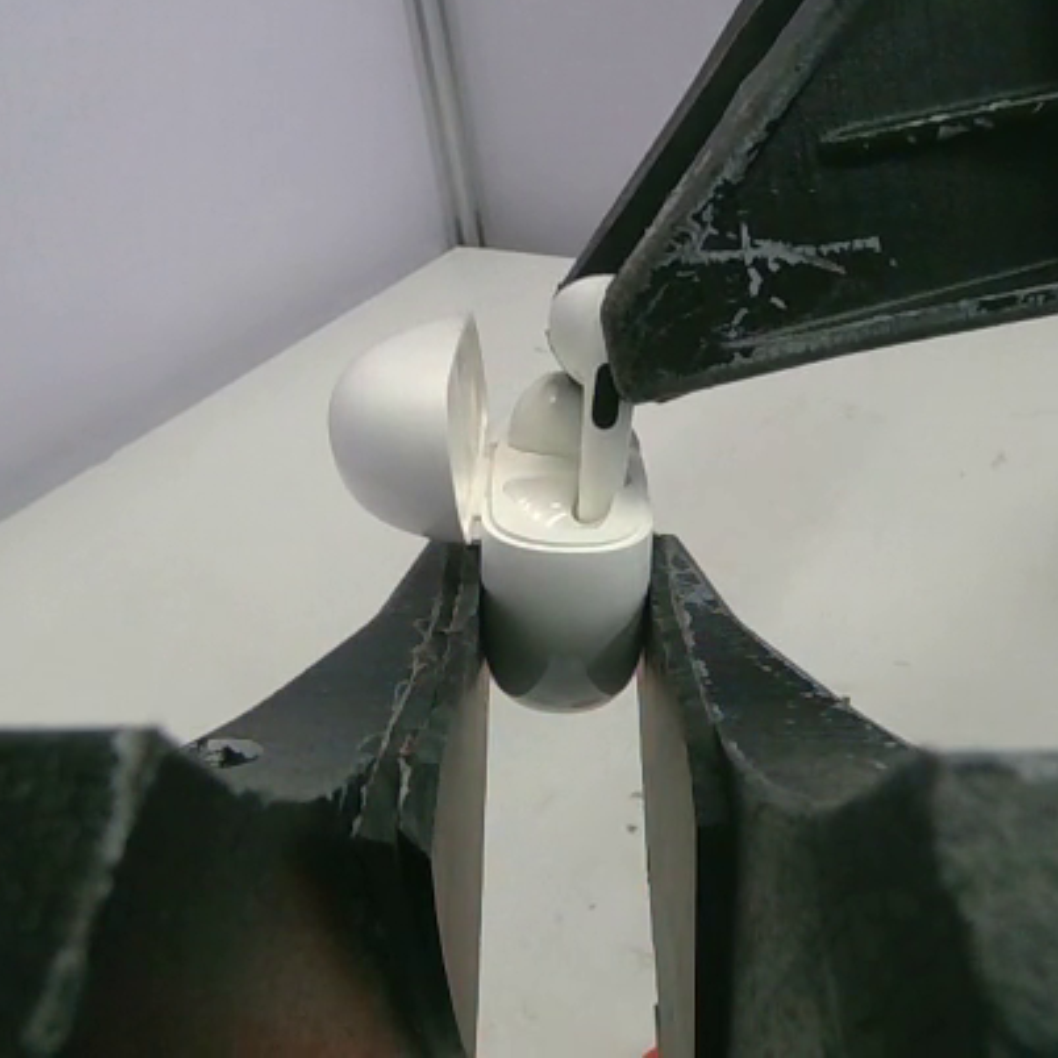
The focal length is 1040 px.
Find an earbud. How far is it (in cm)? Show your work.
Location: (577, 309)
Edge pixels: (575, 282), (610, 508)
Size in pixels = sqrt((610 - 575)**2 + (508 - 282)**2) = 229 px
Actual size ~ 2.9 cm
Depth = focal length * actual size / size in pixels = 1040 * 2.9 / 229 = 13.2 cm
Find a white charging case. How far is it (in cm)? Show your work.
Location: (419, 459)
Edge pixels: (394, 337), (638, 654)
Size in pixels = sqrt((638 - 394)**2 + (654 - 337)**2) = 400 px
Actual size ~ 4.9 cm
Depth = focal length * actual size / size in pixels = 1040 * 4.9 / 400 = 12.7 cm
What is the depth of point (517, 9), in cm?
87.7
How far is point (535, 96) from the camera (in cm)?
90.6
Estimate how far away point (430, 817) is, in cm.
8.5
